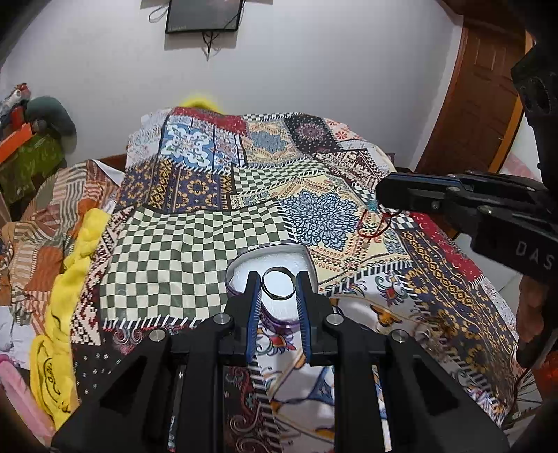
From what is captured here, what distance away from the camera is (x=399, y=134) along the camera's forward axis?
1.642m

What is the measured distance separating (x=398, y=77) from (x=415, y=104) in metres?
0.360

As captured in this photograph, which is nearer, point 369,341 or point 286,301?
point 369,341

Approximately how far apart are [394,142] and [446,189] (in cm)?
205.1

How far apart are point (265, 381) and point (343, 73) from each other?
5.276ft

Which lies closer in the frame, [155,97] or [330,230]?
[330,230]

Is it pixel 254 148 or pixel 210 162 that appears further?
pixel 254 148

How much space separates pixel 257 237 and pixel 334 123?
61.6cm

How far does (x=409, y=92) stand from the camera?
4.350ft

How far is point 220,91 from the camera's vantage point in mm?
1067

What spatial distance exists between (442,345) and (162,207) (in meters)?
0.437

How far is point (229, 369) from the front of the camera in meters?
0.169

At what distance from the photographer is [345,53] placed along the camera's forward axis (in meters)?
1.039

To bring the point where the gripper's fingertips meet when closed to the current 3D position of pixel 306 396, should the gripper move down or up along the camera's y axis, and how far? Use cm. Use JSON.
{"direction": "down", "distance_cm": 11.2}

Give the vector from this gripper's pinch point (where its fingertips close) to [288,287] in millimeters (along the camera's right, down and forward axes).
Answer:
(9, 32, 90)

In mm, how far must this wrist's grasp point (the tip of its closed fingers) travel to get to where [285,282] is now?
99

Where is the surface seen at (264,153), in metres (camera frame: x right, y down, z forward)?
(-0.042, -0.196, 0.567)

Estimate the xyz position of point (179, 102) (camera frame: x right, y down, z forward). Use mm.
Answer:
(-598, -731, 1031)

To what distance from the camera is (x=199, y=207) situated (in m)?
0.351

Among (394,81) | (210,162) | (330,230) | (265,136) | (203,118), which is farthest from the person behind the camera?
(394,81)

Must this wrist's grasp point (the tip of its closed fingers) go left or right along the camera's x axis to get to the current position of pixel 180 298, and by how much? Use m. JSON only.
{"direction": "left", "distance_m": 0.112}

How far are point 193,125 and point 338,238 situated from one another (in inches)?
16.97

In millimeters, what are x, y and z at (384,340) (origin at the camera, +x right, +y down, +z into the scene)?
(41, 45, 67)

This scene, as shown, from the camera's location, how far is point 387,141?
167.3cm

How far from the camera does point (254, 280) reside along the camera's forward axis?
108 millimetres

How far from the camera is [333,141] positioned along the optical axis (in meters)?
0.649

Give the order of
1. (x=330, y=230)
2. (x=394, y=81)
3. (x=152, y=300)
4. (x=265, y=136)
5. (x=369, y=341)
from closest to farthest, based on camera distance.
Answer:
(x=369, y=341) < (x=152, y=300) < (x=330, y=230) < (x=265, y=136) < (x=394, y=81)
